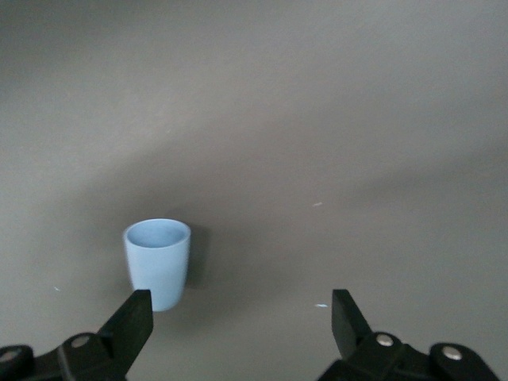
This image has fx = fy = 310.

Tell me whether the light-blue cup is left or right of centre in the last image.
left
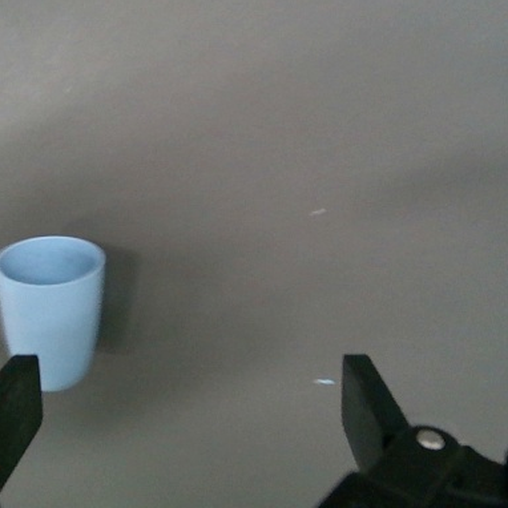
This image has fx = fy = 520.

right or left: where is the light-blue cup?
left
